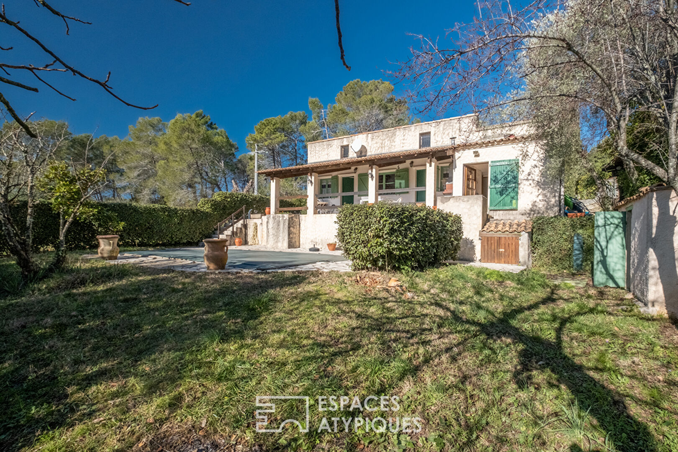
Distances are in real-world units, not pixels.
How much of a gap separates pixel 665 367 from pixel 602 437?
1735mm

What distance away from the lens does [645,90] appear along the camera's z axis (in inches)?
175

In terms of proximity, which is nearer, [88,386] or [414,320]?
[88,386]

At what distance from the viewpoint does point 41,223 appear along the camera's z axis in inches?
446

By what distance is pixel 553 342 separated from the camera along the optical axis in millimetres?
3529

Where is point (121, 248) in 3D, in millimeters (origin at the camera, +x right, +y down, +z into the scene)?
(-10573, 1091, 13555)

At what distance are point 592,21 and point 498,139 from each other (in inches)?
304

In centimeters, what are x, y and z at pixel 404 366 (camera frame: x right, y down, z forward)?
(69, 147, 291)

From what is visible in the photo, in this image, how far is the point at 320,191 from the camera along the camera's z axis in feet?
65.9

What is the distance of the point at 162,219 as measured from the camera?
15414 mm

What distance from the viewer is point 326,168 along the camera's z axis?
14.3m

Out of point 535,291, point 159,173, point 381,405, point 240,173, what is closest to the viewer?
point 381,405

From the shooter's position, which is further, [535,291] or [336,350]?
[535,291]

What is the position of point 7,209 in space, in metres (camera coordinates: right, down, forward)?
(-6.65, -0.34, 5.57)

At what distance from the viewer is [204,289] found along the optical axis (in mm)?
5570

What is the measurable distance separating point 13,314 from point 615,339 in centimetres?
870

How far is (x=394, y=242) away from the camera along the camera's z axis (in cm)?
639

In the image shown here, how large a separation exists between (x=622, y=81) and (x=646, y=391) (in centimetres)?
383

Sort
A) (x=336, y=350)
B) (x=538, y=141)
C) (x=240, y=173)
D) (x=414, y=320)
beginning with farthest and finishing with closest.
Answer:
(x=240, y=173) > (x=538, y=141) > (x=414, y=320) > (x=336, y=350)

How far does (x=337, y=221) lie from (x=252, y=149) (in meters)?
24.6

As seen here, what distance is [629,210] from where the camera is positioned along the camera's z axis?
5762mm

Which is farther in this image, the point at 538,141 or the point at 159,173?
the point at 159,173

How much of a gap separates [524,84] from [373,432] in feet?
20.0
